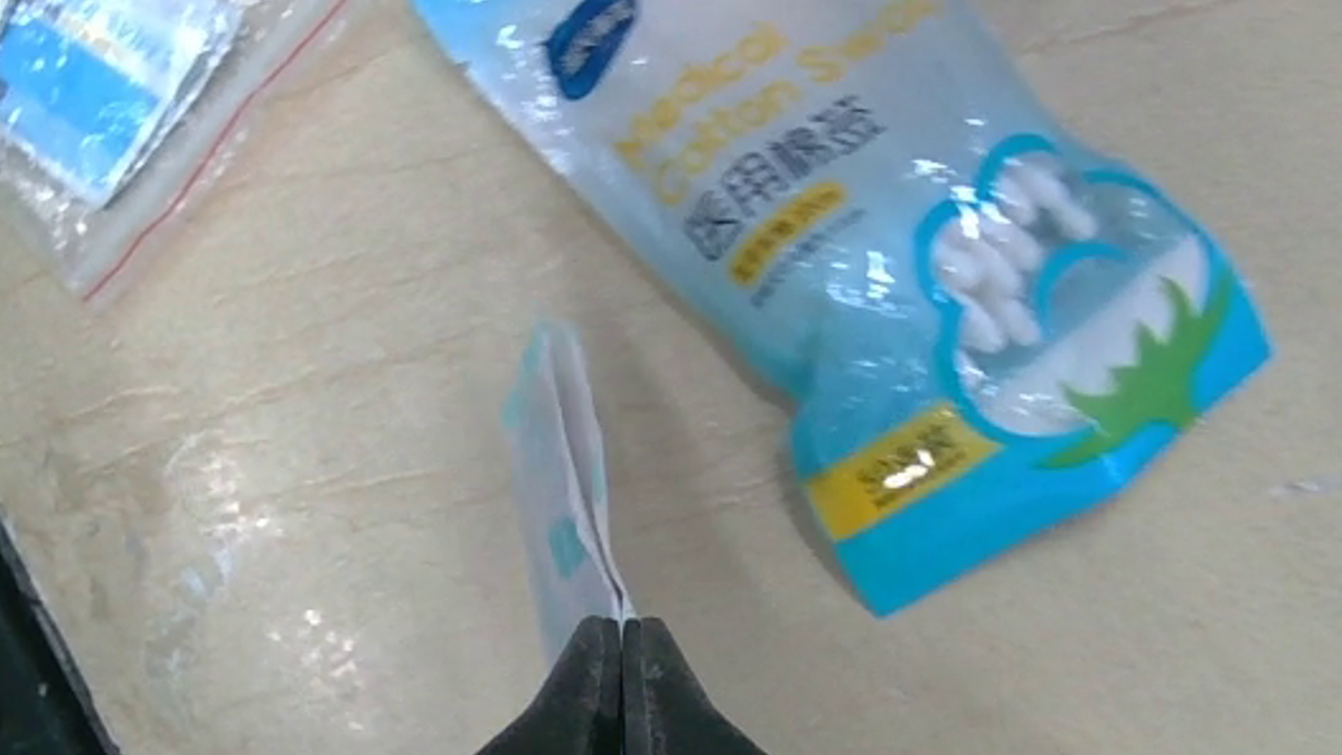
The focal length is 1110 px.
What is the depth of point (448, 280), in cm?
22.6
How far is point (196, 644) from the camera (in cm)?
22.3
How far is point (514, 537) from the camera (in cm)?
21.9
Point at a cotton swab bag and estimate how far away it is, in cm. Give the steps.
Location: (883, 230)
Edges: (661, 280), (985, 33)
Apparent size = sqrt((985 - 661)^2 + (280 - 33)^2) = 407 px
Physical size ≈ 7.8 cm
Distance from the camera = focal length * physical size / apparent size = 1110 * 7.8 / 407 = 21.3 cm
